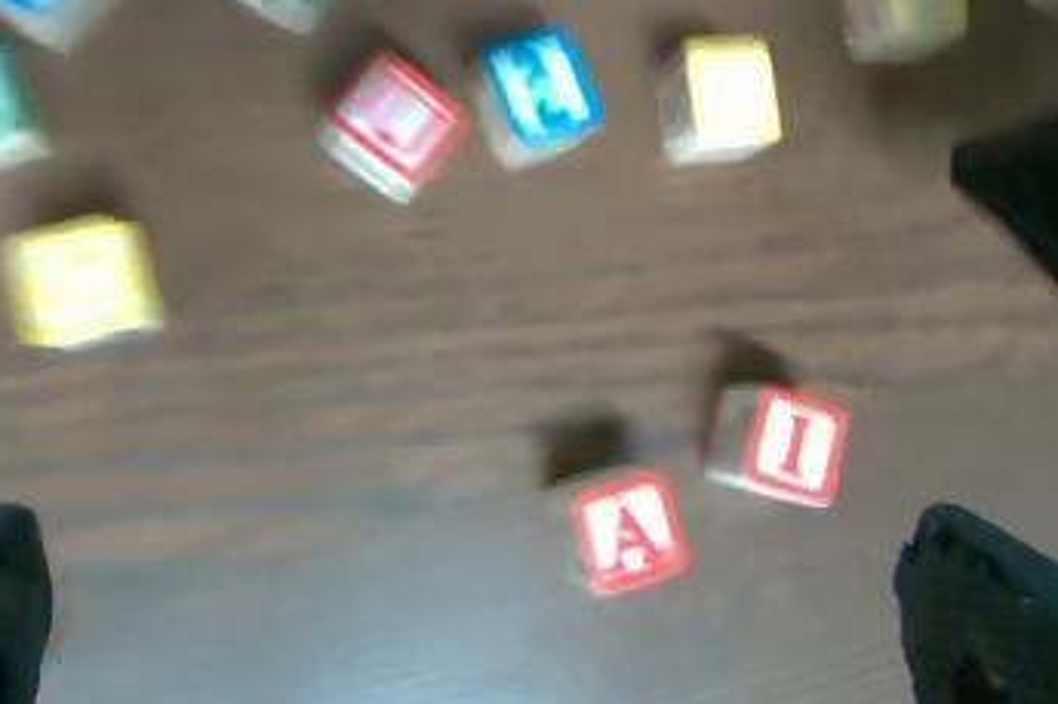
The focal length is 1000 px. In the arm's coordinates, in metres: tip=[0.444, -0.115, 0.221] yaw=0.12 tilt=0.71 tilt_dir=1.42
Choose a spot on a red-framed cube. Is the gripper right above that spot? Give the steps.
Red-framed cube: at (392, 121)
Going straight down, the gripper lands at: (299, 473)
Offset right in the image ≈ 0.021 m
Offset up in the image ≈ 0.105 m
Image right, in the arm's axes = (cos(yaw), sin(yaw)) = (cos(0.12), sin(0.12)) = (0.993, 0.120)
Image up, in the arm's axes = (-sin(yaw), cos(yaw)) = (-0.120, 0.993)
Move = offset right × image right + offset up × image up = 0.021 × (0.993, 0.120) + 0.105 × (-0.120, 0.993) = (0.008, 0.107) m
Target = tip + move = (0.444, -0.115) + (0.008, 0.107) = (0.452, -0.008) m
Distance to move = √(0.008² + 0.107²) = 0.107 m
Lined up (within 0.02 m)? 0.107 ≥ 0.02, so no
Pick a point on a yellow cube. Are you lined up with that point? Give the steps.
Yellow cube: at (78, 259)
Going straight down, the gripper lands at: (299, 473)
Offset right in the image ≈ -0.066 m
Offset up in the image ≈ 0.058 m
Image right, in the arm's axes = (cos(yaw), sin(yaw)) = (cos(0.12), sin(0.12)) = (0.993, 0.120)
Image up, in the arm's axes = (-sin(yaw), cos(yaw)) = (-0.120, 0.993)
Move = offset right × image right + offset up × image up = -0.066 × (0.993, 0.120) + 0.058 × (-0.120, 0.993) = (-0.072, 0.050) m
Target = tip + move = (0.444, -0.115) + (-0.072, 0.050) = (0.372, -0.065) m
Distance to move = √((-0.072)² + 0.050²) = 0.088 m
Lined up (within 0.02 m)? 0.088 ≥ 0.02, so no
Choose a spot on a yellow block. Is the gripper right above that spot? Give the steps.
Yellow block: at (727, 59)
Going straight down, the gripper lands at: (299, 473)
Offset right in the image ≈ 0.133 m
Offset up in the image ≈ 0.135 m
Image right, in the arm's axes = (cos(yaw), sin(yaw)) = (cos(0.12), sin(0.12)) = (0.993, 0.120)
Image up, in the arm's axes = (-sin(yaw), cos(yaw)) = (-0.120, 0.993)
Move = offset right × image right + offset up × image up = 0.133 × (0.993, 0.120) + 0.135 × (-0.120, 0.993) = (0.116, 0.150) m
Target = tip + move = (0.444, -0.115) + (0.116, 0.150) = (0.560, 0.035) m
Distance to move = √(0.116² + 0.150²) = 0.190 m
Lined up (within 0.02 m)? 0.190 ≥ 0.02, so no
